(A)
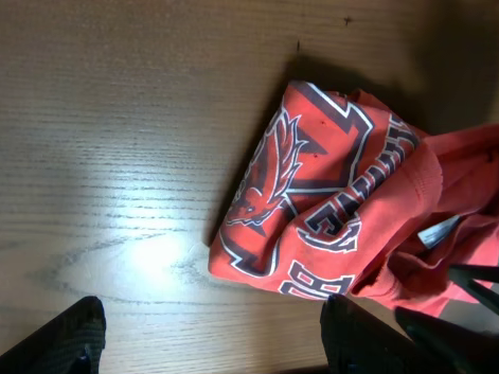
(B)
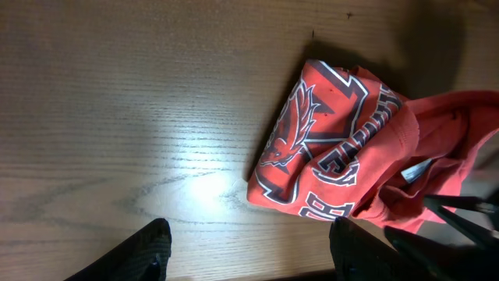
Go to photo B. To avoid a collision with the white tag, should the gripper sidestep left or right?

Left

